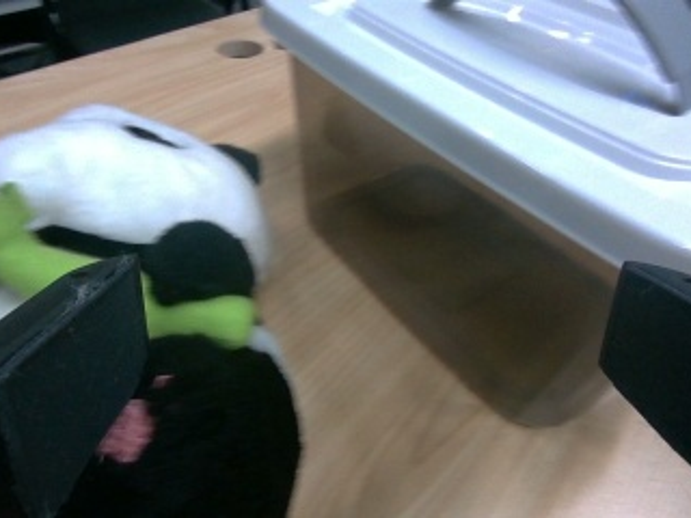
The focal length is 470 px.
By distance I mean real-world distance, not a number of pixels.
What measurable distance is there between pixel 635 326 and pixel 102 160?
0.17m

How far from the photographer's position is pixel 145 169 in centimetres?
17.1

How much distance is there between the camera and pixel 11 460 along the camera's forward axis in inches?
2.05

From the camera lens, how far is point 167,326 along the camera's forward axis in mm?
119

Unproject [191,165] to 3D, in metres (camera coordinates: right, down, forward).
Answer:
(-0.062, -0.037, 0.185)

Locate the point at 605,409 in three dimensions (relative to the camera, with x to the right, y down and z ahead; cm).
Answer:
(12.4, 7.2, 22.7)

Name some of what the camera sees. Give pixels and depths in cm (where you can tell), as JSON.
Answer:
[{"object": "box", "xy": [478, 216]}, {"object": "panda", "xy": [119, 216], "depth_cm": 16.3}]

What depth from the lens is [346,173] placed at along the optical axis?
0.26 metres

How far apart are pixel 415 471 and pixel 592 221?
129 mm

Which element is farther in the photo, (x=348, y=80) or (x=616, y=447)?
(x=616, y=447)

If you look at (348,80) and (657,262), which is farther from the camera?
(348,80)

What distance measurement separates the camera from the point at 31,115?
1.234ft

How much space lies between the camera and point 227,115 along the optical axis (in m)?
0.40

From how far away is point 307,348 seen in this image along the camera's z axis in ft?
0.78

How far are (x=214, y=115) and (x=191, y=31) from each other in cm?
19.1

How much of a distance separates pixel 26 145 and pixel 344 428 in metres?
0.17

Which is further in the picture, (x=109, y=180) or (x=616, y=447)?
(x=616, y=447)

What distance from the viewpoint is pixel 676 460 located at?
212mm
